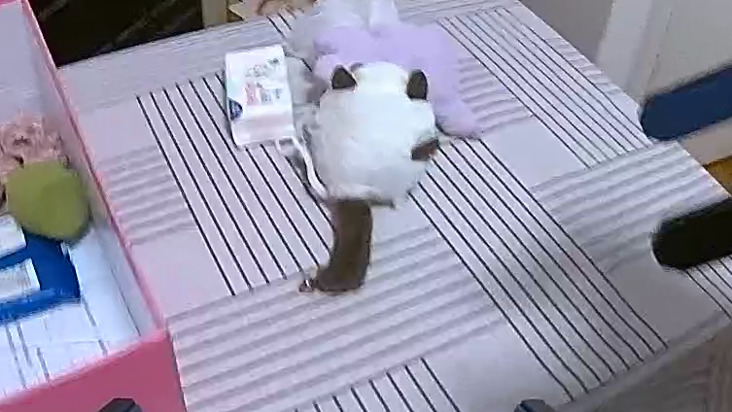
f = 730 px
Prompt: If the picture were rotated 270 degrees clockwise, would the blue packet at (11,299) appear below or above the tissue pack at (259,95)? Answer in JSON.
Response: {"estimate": "below"}

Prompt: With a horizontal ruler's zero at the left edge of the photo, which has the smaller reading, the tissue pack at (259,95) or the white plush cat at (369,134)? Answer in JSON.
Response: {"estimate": "the tissue pack"}

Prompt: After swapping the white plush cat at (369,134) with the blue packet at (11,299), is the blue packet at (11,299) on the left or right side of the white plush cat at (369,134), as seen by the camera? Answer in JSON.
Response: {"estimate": "right"}

